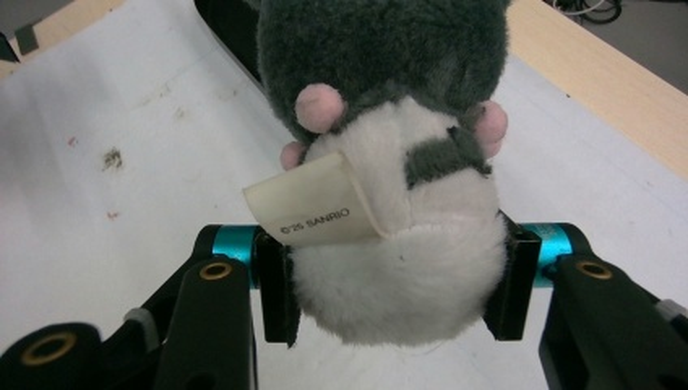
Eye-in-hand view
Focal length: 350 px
Camera-to-spot at column 21, row 333 range? No need to be exact. Write numbers in words.
eleven inches
What depth does the camera see the spot at column 296, row 69 at? No need to be exact. Write numbers in words.
three inches
For this image, determine the depth of the spot at column 656, row 285. No need to be exact. Write numbers in words.
nine inches
In this picture, how far from the camera is the spot at column 137, row 270? No need to be exact. Write numbers in words.
eleven inches
The spot at column 127, row 307: less than 5 inches from camera? Answer yes or no.
no
which one is more distant the spot at column 571, row 229 or the spot at column 26, row 121
the spot at column 26, row 121
